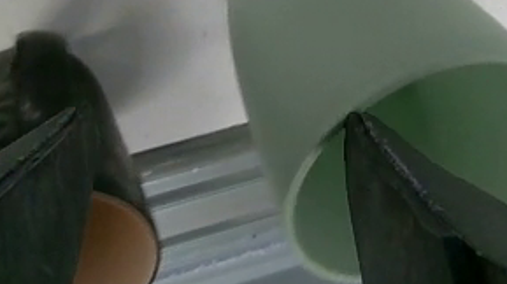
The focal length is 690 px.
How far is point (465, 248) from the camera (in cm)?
7.6
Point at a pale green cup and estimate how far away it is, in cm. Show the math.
Pixel: (342, 23)
Edge pixels: (252, 128), (494, 21)
Span in the image = √((494 − 252)² + (128 − 21)²) = 265 px
Real span ≈ 6.7 cm
Depth = focal length × real span / span in the image = 690 × 6.7 / 265 = 17.4 cm
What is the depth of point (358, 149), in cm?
13.6
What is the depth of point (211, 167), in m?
0.30
